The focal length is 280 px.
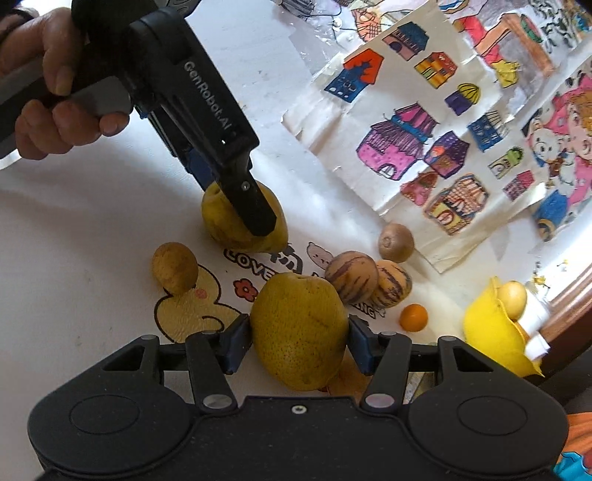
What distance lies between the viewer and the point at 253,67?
280mm

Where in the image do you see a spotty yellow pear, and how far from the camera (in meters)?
[299, 329], 0.115 meters

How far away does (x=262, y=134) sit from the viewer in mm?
334

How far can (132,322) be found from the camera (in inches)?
4.79

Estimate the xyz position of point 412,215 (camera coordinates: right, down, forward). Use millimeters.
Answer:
(166, -59, 380)

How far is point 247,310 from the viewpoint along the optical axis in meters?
0.177

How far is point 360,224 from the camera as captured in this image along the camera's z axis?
39.3 cm

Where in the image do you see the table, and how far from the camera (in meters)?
[74, 229], 0.124 meters

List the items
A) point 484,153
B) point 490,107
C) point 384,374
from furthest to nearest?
1. point 484,153
2. point 490,107
3. point 384,374

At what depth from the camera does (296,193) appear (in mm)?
333

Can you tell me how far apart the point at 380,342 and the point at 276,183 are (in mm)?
255

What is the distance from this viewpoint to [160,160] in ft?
0.691

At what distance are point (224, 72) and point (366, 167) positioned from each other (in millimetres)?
225

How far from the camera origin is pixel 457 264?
0.437 m

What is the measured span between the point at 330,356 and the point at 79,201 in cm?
17.8

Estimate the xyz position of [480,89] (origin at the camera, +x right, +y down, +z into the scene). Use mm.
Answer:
(233, -214, 249)

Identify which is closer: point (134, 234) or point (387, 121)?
point (134, 234)

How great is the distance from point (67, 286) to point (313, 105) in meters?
0.311
